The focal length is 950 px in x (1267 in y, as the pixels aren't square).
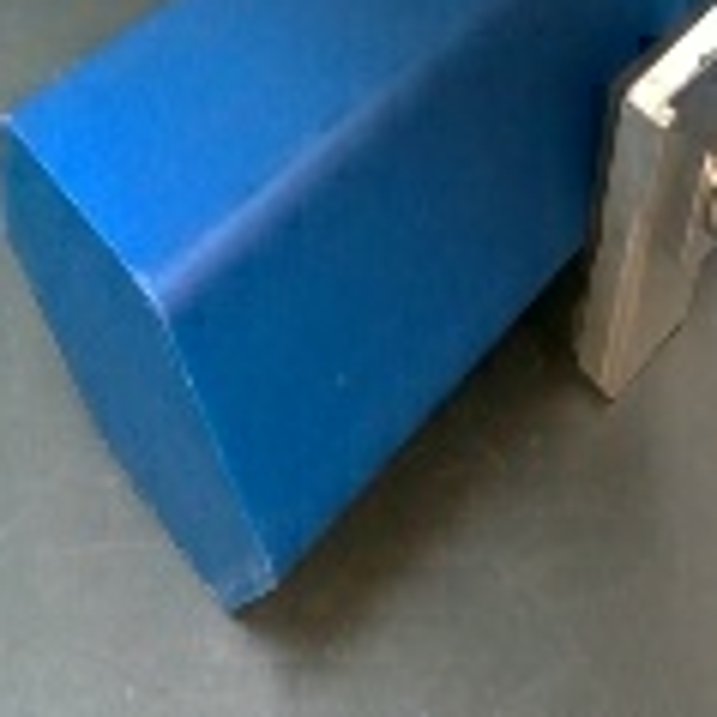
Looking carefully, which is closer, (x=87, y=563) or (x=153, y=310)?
(x=153, y=310)

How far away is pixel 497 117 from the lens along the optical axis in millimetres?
121

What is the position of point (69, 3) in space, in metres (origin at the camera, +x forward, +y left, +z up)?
(0.179, 0.053, 0.049)

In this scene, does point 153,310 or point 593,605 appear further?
point 593,605

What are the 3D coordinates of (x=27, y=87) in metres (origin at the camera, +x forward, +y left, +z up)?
(0.168, 0.057, 0.035)

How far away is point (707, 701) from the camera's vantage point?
0.111 metres

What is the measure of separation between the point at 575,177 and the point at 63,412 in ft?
0.252

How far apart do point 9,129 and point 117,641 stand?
1.88 inches

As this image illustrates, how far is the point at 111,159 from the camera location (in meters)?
0.106

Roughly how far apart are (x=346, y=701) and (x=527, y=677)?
0.87 inches

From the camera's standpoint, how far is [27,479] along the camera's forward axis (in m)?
0.130

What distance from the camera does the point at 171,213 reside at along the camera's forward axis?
0.331 ft

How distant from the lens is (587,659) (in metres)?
0.115

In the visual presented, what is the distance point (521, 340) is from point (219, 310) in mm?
55

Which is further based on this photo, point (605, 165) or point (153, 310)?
point (605, 165)

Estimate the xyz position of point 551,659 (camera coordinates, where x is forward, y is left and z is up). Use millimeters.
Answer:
(115, -24, -28)

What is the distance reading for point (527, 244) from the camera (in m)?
0.132

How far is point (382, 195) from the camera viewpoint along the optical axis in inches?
4.37

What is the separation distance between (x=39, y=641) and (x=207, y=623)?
0.021 m

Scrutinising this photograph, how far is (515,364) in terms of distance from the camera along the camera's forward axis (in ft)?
0.449

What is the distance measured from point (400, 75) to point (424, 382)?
0.102ft
